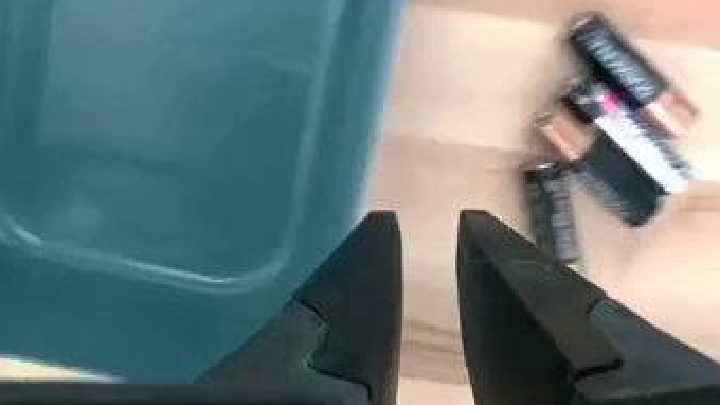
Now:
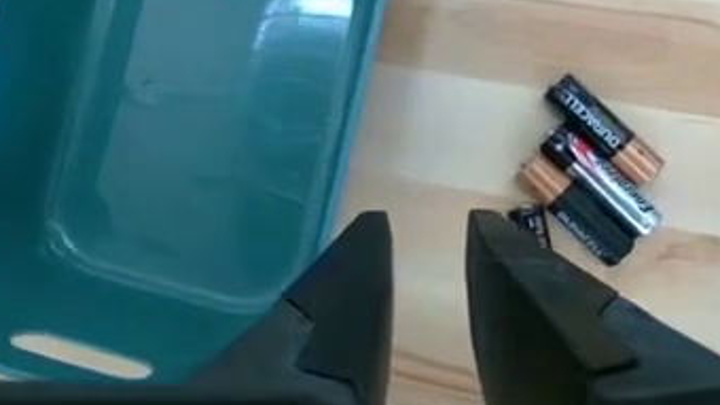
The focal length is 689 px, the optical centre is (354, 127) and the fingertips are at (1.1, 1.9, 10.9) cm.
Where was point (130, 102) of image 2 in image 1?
[67, 36]
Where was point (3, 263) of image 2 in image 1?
out of view
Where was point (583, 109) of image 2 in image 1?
[610, 56]
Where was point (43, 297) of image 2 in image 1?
out of view
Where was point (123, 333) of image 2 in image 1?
[97, 336]
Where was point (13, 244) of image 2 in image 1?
out of view
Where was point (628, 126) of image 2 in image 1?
[660, 72]
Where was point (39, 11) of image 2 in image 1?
out of view
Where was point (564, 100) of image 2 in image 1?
[589, 46]
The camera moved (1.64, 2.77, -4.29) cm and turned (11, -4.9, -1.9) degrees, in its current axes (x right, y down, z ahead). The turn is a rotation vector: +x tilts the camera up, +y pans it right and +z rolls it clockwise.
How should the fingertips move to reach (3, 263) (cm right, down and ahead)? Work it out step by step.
Same point in image 1: out of view, so can't triangulate
Depth by eye: about 24.8 cm
Right of the camera: about -12.8 cm
Down from the camera: about 5.0 cm
From the fingertips = (right, down, depth) - fingertips = (-12.8, 5.0, 24.8) - (1.1, 1.9, 10.9) = (-13.9, 3.1, 13.9) cm
Would closing now pinch that exact spot? no
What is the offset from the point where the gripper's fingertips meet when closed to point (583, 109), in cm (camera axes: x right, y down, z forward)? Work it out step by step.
Same point in image 1: (610, 56)
Lens distortion: small
With the camera's turn undone = (610, 56) rotated by (-11, 4.9, 1.9) degrees = (680, 198)
Disparity in x = 680 - 583 = 97 px
Pixels from centre = 680 - 354 = 326 px
Depth = (focal length * move right - pixels from centre * move ahead) / disparity = (689 * 1.64 - 326 * (-4.29)) / 97 = (1129.96 - (-1398.54)) / 97 = 2528.5 / 97 = 26.1 cm
Right of the camera = (x - centre x) * depth / focal length = (583 - 354) * 26.1 / 689 = 8.7 cm
Down from the camera = (y - centre y) * depth / focal length = (109 - 127) * 26.1 / 689 = -0.7 cm
From the fingertips = (right, down, depth) - fingertips = (8.7, -0.7, 26.1) - (1.1, 1.9, 10.9) = (7.6, -2.6, 15.2) cm
Would closing now pinch that exact spot? no
